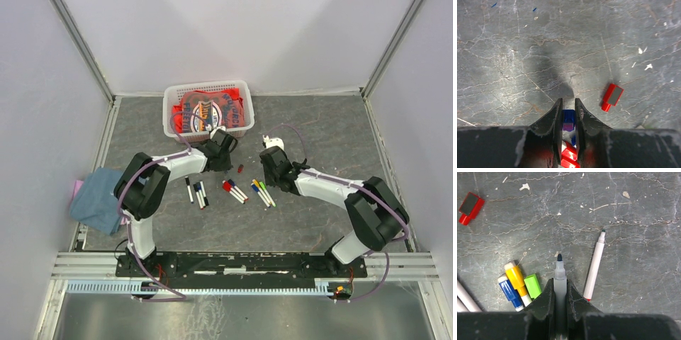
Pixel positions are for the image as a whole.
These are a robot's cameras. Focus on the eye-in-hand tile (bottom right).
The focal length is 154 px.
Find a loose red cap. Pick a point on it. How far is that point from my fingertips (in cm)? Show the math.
Where the fingertips would meet: pixel (561, 284), depth ~ 14.9 cm
Loose red cap: pixel (470, 207), depth ~ 15.6 cm
Forward = object depth - fingertip depth = 15.6 - 14.9 = 0.7 cm
Right of the fingertips ~ -9.3 cm
Down from the fingertips ~ -7.7 cm
Total distance = sqrt(forward**2 + right**2 + down**2) = sqrt(0.7**2 + (-9.3)**2 + (-7.7)**2) = 12.1 cm
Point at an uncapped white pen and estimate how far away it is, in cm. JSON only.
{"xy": [559, 274], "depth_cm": 10.8}
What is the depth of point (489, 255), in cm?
17.7
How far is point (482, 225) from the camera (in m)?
0.171
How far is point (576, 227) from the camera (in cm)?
17.4
